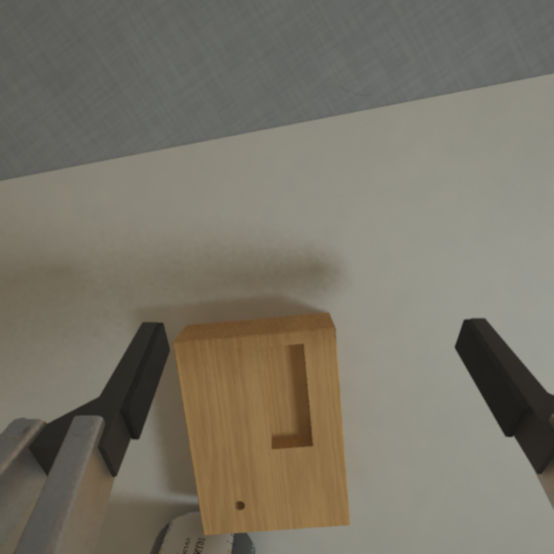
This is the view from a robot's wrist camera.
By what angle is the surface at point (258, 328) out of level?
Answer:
90°
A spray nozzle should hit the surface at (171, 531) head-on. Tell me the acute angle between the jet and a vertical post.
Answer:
90°
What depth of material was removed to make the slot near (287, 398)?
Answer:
7 mm
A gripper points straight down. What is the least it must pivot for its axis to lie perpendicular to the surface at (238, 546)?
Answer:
90°
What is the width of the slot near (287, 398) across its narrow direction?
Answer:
18 mm
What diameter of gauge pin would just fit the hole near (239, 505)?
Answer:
5 mm
